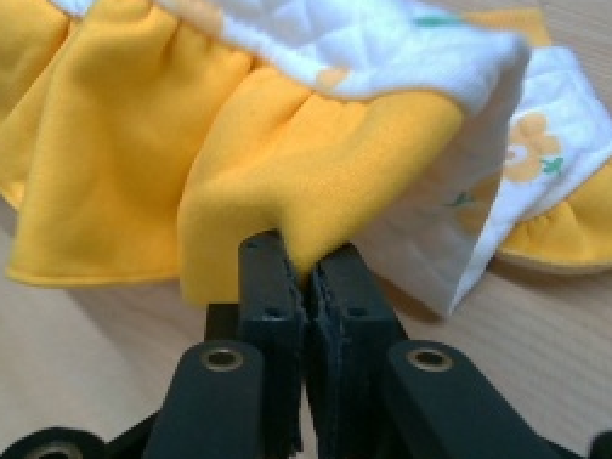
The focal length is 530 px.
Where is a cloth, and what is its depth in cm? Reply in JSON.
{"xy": [219, 95], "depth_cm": 14.7}
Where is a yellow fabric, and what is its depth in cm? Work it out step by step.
Location: (132, 125)
Endpoints: (176, 272), (203, 36)
Apparent size = sqrt((203 - 176)^2 + (272 - 36)^2) = 238 px
True size: about 7.1 cm
Depth = focal length * true size / apparent size = 530 * 7.1 / 238 = 15.8 cm
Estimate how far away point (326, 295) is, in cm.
8.4
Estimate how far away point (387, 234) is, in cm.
14.6
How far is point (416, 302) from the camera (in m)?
0.168
